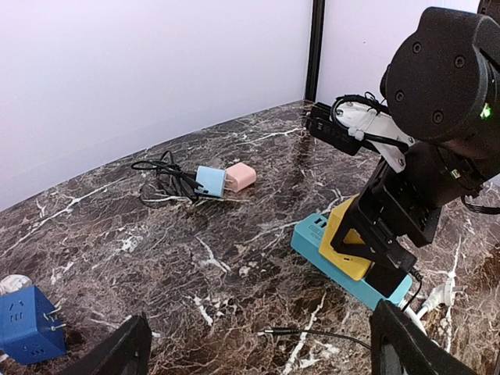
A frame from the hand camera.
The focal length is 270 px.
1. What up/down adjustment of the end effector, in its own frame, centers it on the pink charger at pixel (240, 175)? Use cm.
down 6.7 cm
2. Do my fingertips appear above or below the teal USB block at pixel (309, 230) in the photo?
below
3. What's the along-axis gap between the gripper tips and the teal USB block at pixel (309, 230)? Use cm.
21.1 cm
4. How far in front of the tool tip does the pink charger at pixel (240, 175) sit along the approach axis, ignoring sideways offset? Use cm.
33.5 cm
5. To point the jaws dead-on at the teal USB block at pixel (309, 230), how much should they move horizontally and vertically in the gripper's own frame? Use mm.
right 78 mm, down 91 mm
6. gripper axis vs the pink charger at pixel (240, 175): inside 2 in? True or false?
false
